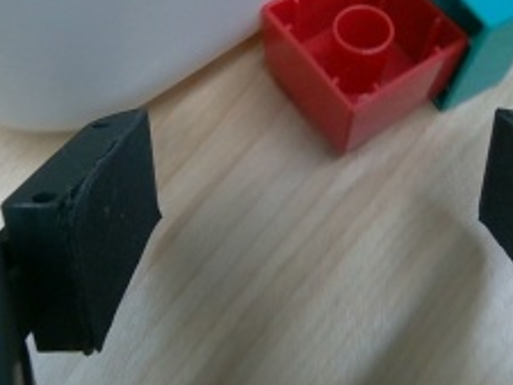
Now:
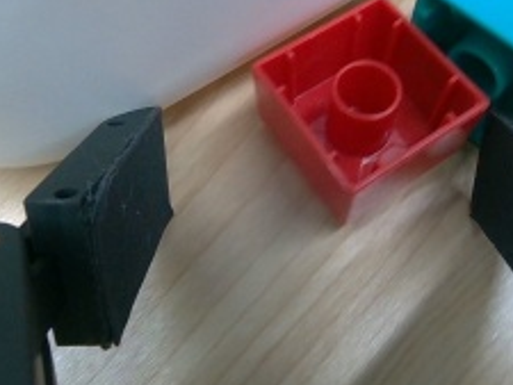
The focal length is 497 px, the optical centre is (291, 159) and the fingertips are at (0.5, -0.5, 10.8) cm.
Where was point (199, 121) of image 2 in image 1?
[212, 81]
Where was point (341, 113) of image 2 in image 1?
[341, 48]
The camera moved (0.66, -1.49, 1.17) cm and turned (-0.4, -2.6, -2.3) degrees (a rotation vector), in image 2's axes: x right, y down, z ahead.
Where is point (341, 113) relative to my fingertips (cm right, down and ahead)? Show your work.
Match in image 1: (341, 48)
Lens distortion: small
With the camera's turn undone = (341, 48) rotated by (0.4, 2.6, 2.3) degrees = (369, 46)
Parallax in y = 46 − 113 = -67 px
Pixels from centre = 46 − 159 = -113 px
Depth = (focal length × move down − pixels from centre × move ahead) ÷ parallax = (497 × (-1.49) − (-113) × 1.17) ÷ (-67) = (-740.53 − (-132.21)) ÷ (-67) = -608.32 ÷ (-67) = 9.1 cm
Right of the camera = (x − centre x) × depth ÷ focal length = (341 − 291) × 9.1 ÷ 497 = 0.9 cm
Down from the camera = (y − centre y) × depth ÷ focal length = (113 − 159) × 9.1 ÷ 497 = -0.8 cm
From the fingertips = (right, down, depth) − fingertips = (0.9, -0.8, 9.1) − (0.5, -0.5, 10.8) = (0.4, -0.3, -1.7) cm
Between the fingers? yes
